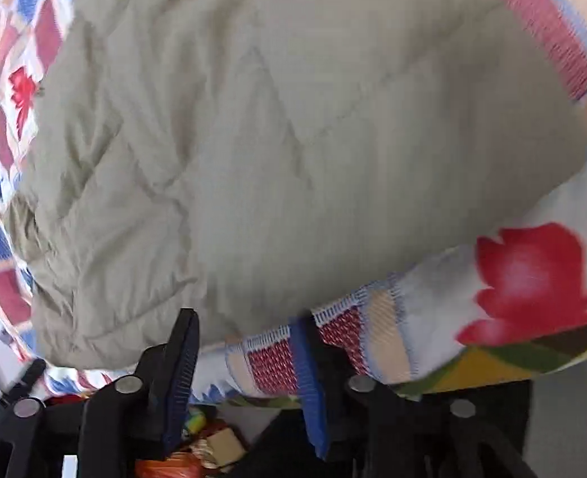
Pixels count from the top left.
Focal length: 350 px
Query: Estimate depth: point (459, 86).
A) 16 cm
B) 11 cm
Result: B) 11 cm
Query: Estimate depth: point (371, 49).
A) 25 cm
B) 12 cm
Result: B) 12 cm
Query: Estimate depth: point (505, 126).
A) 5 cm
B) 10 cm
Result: B) 10 cm
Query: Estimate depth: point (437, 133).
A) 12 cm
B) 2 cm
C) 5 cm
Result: A) 12 cm
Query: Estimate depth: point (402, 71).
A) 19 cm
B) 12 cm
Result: B) 12 cm
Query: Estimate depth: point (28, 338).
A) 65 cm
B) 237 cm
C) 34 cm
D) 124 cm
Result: A) 65 cm
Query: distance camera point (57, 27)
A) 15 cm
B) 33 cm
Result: B) 33 cm
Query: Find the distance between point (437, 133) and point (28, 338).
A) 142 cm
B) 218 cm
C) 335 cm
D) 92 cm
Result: D) 92 cm
